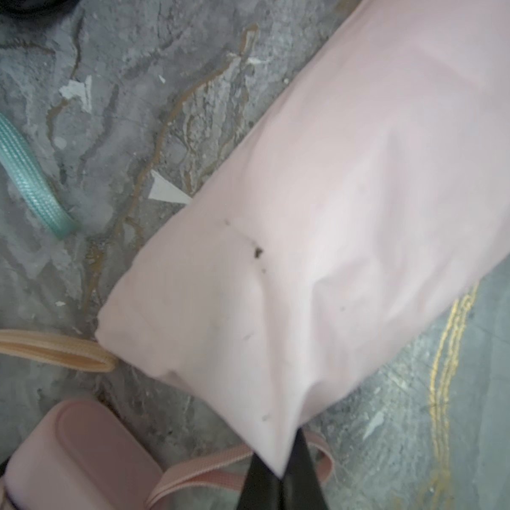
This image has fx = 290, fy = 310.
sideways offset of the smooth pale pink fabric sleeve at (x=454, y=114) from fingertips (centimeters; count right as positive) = 4
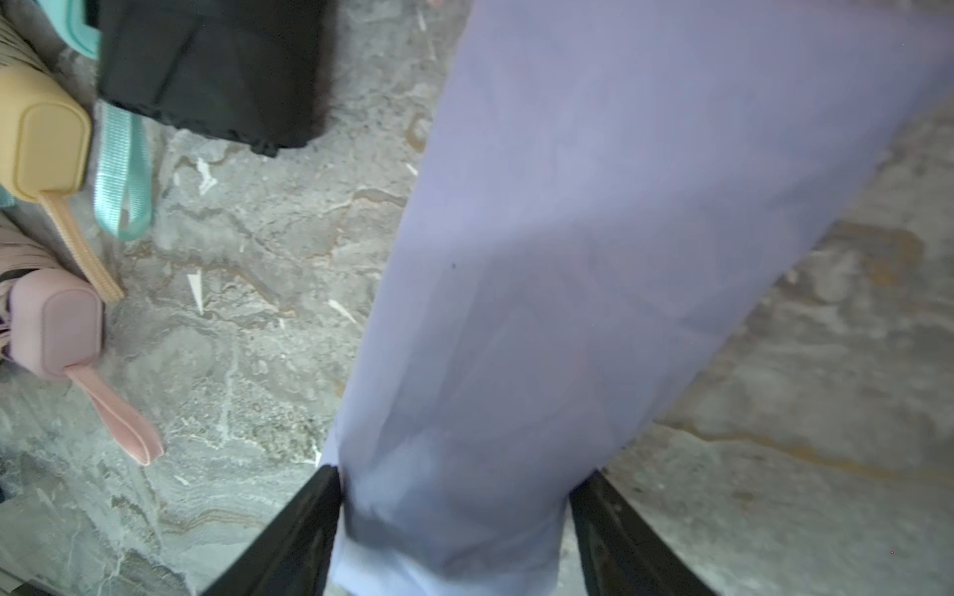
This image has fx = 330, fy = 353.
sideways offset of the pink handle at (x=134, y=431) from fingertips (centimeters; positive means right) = -18
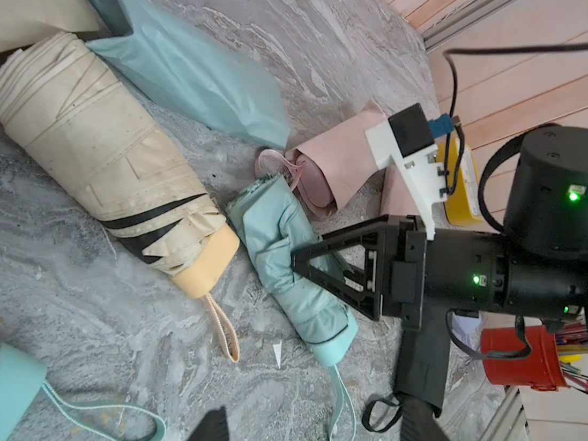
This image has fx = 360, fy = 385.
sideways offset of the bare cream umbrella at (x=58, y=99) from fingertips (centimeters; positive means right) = -13
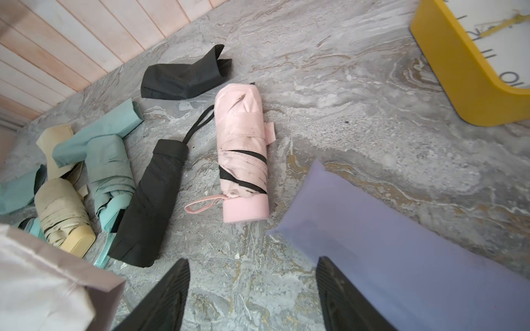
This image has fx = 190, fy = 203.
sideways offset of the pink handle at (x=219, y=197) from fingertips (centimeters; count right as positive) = -4
